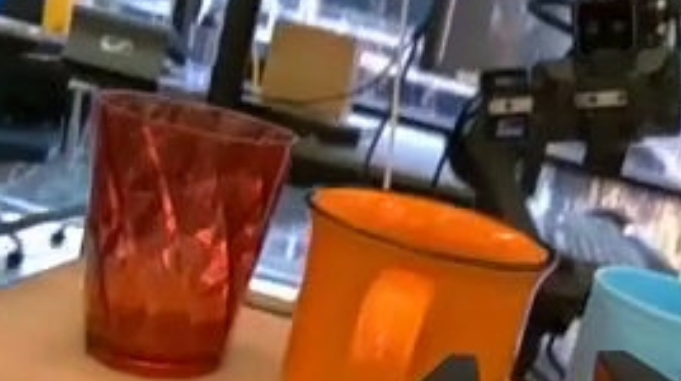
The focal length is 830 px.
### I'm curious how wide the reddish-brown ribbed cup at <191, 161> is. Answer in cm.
7.6

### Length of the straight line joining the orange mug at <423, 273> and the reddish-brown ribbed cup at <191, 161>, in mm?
113

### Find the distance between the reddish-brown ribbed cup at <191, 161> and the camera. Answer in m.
0.345

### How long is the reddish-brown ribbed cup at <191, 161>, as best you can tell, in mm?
130

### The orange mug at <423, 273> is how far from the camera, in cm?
31.4

